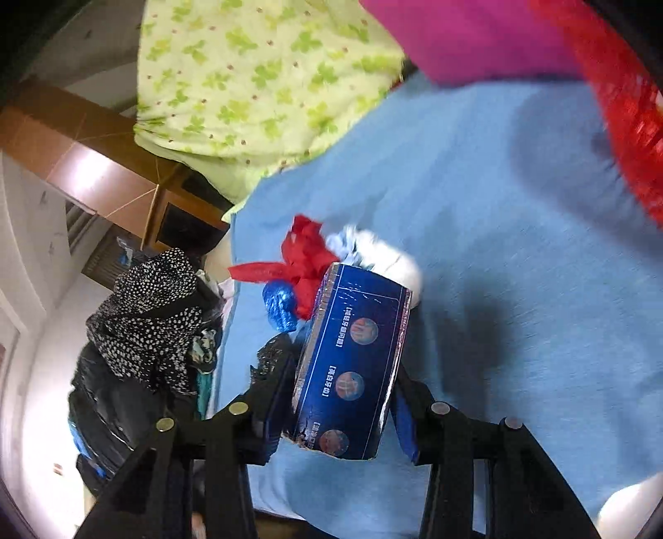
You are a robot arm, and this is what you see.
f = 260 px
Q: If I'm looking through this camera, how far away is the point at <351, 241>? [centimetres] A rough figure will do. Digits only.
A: 28
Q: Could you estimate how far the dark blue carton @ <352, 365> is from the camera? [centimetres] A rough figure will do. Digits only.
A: 10
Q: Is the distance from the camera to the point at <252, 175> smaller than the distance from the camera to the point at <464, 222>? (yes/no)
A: No
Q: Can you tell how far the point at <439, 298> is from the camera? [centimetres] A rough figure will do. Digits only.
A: 19
